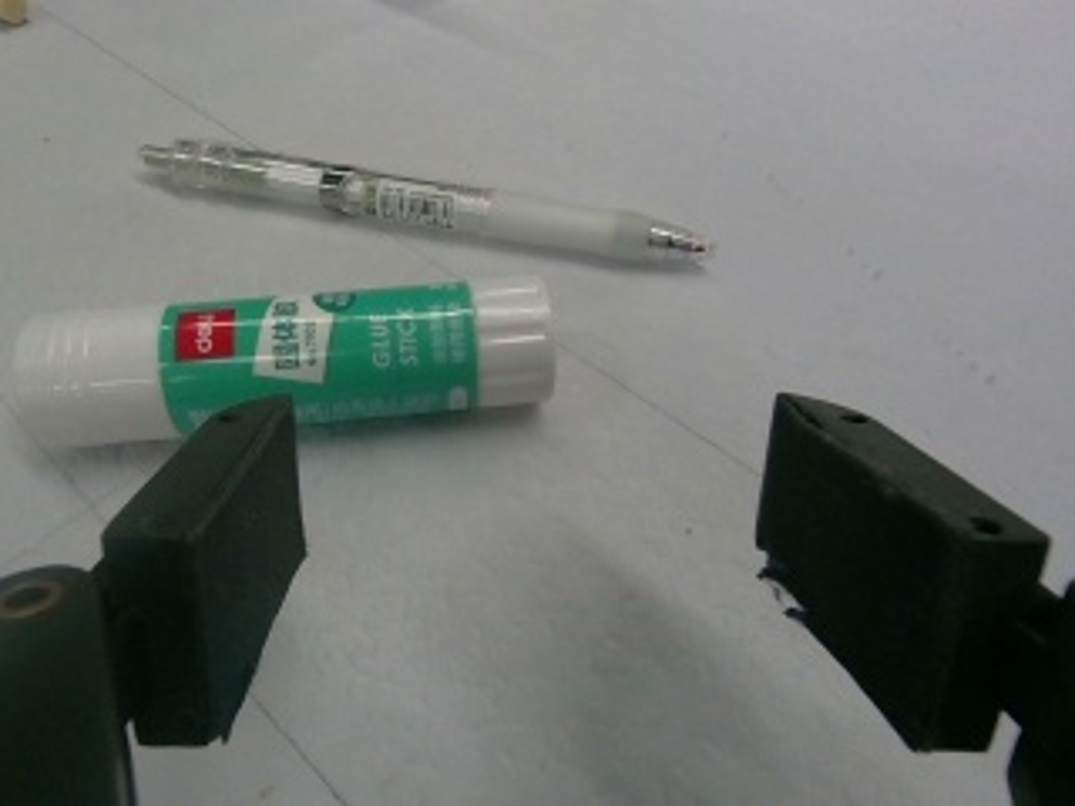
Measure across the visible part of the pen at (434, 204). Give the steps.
True span ≈ 14.7 cm
Endpoints: (141, 155), (708, 250)
Apparent span = sqrt((708 - 141)^2 + (250 - 155)^2) = 575 px
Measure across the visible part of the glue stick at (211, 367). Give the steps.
True span ≈ 9.5 cm
Endpoints: (19, 383), (548, 341)
Apparent span = sqrt((548 - 19)^2 + (383 - 341)^2) = 531 px
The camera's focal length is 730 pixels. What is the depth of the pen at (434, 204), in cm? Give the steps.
Distance = focal length * true span / apparent span = 730 * 14.7 / 575 = 18.7 cm
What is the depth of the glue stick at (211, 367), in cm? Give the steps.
Distance = focal length * true span / apparent span = 730 * 9.5 / 531 = 13.1 cm
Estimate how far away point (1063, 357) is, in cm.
16.2
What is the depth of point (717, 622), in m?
0.125
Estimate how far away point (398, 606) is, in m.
0.126
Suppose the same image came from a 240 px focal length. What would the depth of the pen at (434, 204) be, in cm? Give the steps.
Distance = focal length * true span / apparent span = 240 * 14.7 / 575 = 6.1 cm
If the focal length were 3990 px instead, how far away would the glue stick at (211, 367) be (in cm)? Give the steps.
Distance = focal length * true span / apparent span = 3990 * 9.5 / 531 = 71.4 cm
